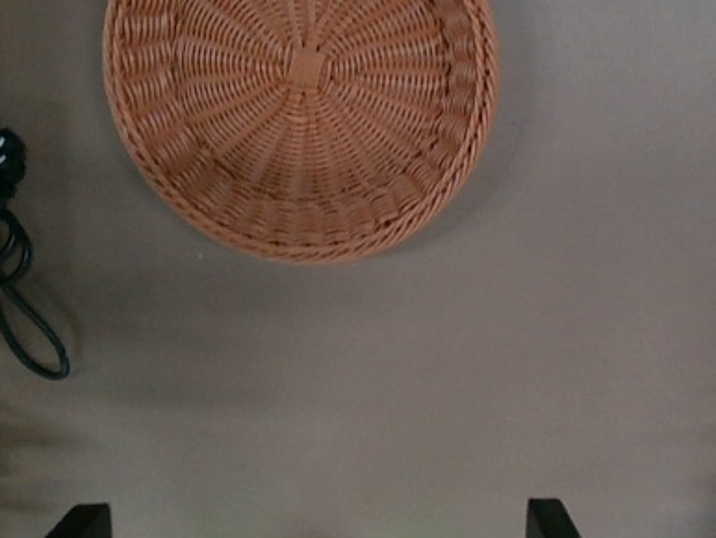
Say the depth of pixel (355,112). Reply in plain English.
I'd estimate 0.576 meters.
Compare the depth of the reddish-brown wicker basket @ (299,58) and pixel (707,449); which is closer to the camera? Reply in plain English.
the reddish-brown wicker basket @ (299,58)
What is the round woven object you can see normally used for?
Holding or serving items such as bread or fruit
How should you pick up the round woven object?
Grip its rim gently and keep it level
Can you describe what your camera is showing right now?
A round, reddish-brown wicker basket sits at the top of the view on a plain greyish surface, partly cut off by the edge of the image. At the left edge there is a looped black cord attached to a dark object that is only partly visible. The tips of two dark gripper fingers show at the bottom, and the surface between them and the basket is clear.
